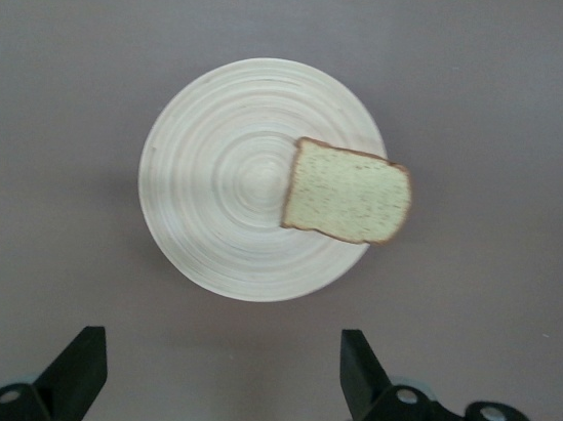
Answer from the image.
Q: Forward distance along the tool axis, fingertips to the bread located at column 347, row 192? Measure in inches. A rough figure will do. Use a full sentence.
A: The gripper's remaining advance to be level with the bread located at column 347, row 192 is 12 in.
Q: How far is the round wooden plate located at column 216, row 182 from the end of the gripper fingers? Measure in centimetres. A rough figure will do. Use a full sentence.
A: The round wooden plate located at column 216, row 182 lies roughly 35 cm from the fingertips.
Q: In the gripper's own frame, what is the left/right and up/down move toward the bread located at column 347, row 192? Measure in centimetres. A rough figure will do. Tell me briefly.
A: Shift 12 cm to the right and 3 cm up.
